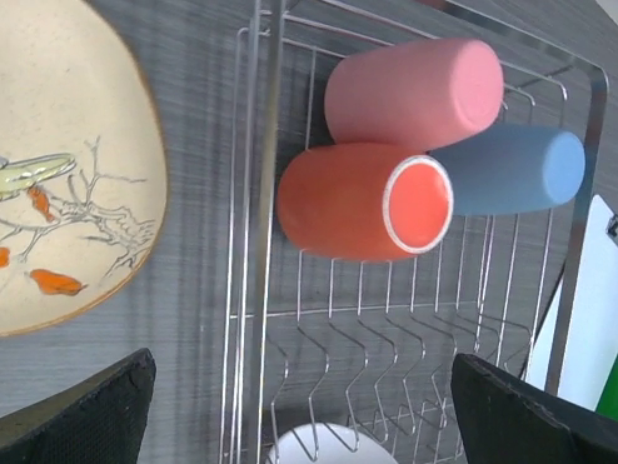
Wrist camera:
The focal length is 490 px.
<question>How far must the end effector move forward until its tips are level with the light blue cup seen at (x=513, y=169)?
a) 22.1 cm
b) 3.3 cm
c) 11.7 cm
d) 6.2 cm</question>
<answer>a) 22.1 cm</answer>
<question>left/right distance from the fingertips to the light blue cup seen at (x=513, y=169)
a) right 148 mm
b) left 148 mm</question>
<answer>a) right 148 mm</answer>
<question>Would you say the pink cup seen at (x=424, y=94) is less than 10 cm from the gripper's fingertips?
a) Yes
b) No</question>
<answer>b) No</answer>
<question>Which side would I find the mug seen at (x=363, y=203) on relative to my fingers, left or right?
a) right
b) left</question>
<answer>a) right</answer>
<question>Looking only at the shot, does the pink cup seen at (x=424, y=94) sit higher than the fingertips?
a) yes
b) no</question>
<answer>a) yes</answer>
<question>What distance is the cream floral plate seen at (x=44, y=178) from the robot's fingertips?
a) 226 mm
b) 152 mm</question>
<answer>a) 226 mm</answer>
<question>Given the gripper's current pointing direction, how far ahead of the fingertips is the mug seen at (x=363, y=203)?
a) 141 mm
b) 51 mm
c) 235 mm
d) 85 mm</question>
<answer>a) 141 mm</answer>
